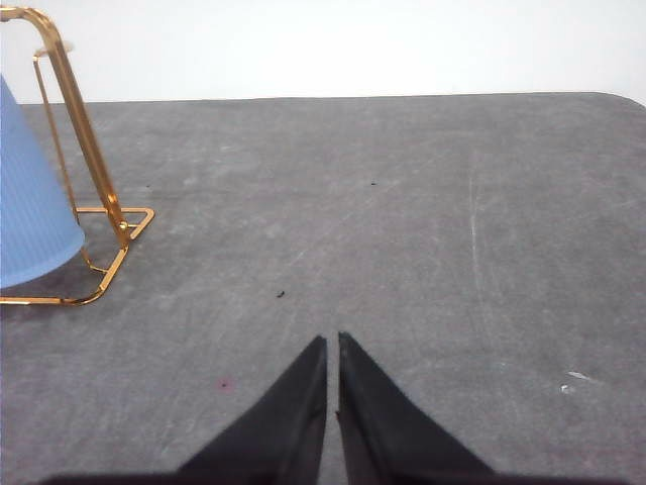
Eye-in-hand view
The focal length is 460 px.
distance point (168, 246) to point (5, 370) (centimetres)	13.7
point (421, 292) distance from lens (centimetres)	31.0
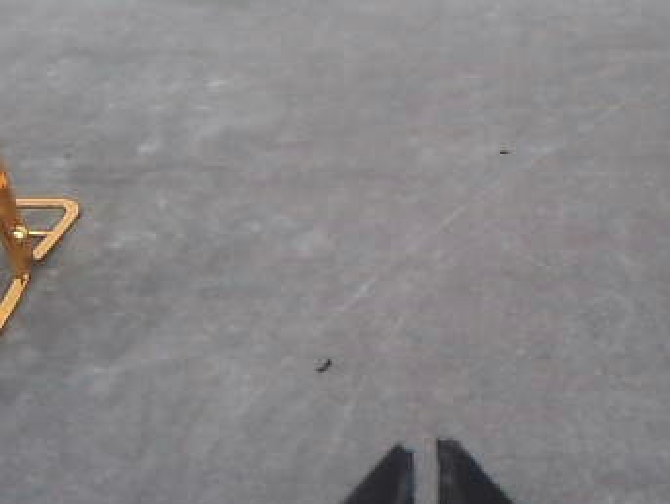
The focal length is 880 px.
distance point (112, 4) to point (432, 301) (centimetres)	44.8
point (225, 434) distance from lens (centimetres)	29.0
